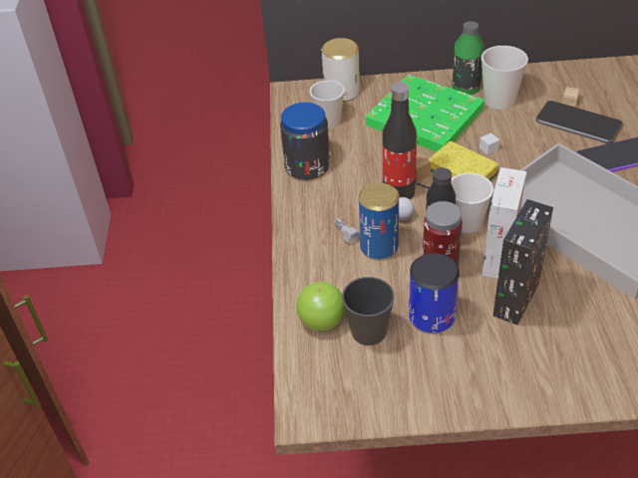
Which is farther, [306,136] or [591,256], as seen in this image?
[306,136]

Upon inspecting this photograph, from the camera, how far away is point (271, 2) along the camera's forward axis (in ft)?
6.183

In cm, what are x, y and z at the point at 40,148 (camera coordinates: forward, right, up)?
(234.0, -76.3, 24.7)

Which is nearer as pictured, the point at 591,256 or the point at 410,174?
the point at 591,256

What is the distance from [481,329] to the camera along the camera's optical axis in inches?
52.39

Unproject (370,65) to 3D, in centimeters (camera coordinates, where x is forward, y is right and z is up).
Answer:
(201.3, 12.1, 41.0)

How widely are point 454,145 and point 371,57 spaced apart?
0.482m

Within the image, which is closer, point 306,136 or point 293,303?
point 293,303

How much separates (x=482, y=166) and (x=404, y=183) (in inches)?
6.28

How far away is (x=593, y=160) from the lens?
1583 millimetres

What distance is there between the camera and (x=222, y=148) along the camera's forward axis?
3047 mm

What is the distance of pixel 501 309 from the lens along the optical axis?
4.347ft

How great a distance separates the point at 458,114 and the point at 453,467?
0.922m

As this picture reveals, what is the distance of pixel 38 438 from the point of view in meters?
1.842

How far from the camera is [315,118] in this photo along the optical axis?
5.025 feet

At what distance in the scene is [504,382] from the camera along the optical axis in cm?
125.8

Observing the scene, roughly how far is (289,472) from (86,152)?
114.6 centimetres
